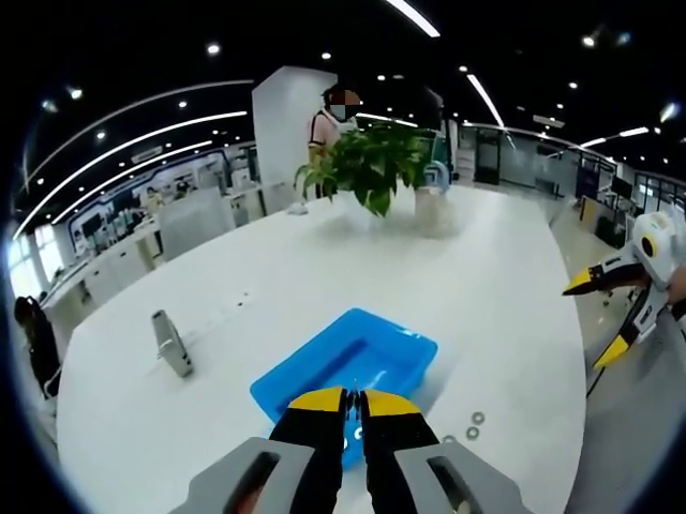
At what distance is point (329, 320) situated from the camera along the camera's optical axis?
35.3 centimetres

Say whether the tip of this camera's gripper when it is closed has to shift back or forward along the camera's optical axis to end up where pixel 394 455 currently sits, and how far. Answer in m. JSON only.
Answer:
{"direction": "back", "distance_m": 0.064}

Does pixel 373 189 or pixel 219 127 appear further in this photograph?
pixel 219 127

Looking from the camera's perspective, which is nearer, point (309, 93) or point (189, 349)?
point (189, 349)

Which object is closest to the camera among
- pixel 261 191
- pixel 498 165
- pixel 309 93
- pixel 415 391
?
pixel 415 391

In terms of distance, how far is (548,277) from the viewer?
0.388 m

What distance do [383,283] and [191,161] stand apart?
5.465 meters

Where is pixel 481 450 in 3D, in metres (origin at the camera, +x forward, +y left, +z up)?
(0.154, -0.130, -0.176)

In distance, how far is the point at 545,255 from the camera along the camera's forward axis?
0.478 meters

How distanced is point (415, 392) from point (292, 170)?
3.324 metres

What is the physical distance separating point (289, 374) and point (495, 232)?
0.707m

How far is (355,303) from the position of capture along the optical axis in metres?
0.386

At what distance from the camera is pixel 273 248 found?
0.623 meters

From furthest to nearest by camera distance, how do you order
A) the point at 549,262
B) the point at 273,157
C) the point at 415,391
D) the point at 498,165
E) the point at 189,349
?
the point at 498,165 > the point at 273,157 > the point at 549,262 > the point at 189,349 > the point at 415,391

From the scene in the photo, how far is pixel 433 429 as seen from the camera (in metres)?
0.188

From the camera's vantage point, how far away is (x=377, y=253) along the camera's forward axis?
1.774 feet

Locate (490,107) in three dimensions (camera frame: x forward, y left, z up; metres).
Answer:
(3.414, -3.151, 4.009)

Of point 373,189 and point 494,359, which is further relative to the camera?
point 373,189

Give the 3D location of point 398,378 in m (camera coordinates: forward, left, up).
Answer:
(0.251, -0.052, -0.120)

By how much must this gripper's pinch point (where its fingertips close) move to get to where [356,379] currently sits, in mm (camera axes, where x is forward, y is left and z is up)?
(139, 2, -63)

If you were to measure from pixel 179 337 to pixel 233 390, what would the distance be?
0.161m

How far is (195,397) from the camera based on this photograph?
22.3 centimetres

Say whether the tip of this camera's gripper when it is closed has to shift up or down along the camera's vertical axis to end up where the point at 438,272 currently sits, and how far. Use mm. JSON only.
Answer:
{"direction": "up", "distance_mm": 72}

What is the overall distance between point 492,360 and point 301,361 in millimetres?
246

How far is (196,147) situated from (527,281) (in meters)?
5.737

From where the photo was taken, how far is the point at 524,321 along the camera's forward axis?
296 millimetres

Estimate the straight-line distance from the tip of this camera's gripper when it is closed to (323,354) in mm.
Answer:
155
